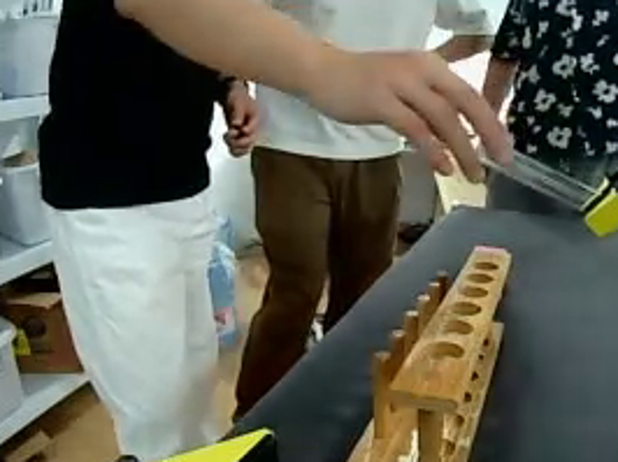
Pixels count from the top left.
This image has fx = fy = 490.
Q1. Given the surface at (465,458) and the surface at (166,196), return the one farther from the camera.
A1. Farther: the surface at (166,196)

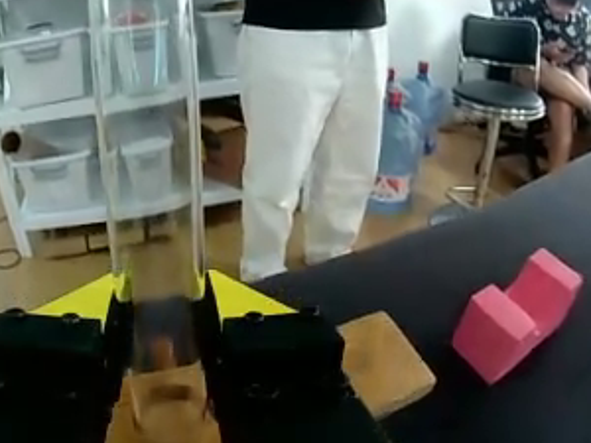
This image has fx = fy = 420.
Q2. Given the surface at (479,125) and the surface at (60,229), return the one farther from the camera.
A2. Farther: the surface at (479,125)

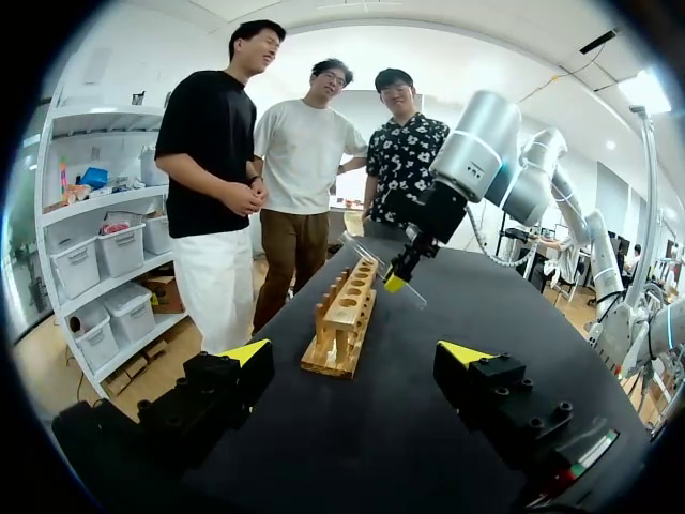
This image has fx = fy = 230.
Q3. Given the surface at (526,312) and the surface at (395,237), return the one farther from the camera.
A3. Farther: the surface at (395,237)

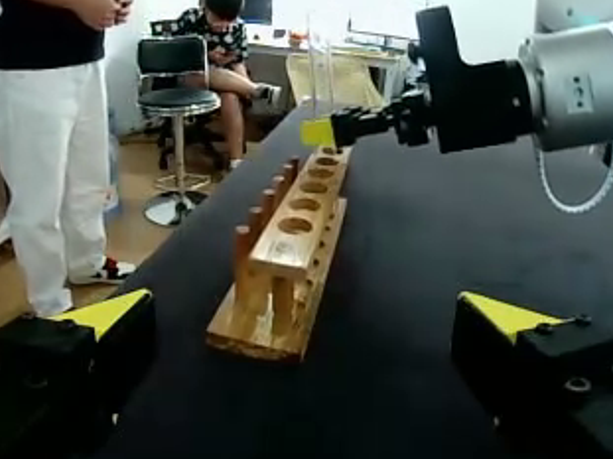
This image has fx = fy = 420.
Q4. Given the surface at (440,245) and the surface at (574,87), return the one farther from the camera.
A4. Farther: the surface at (440,245)

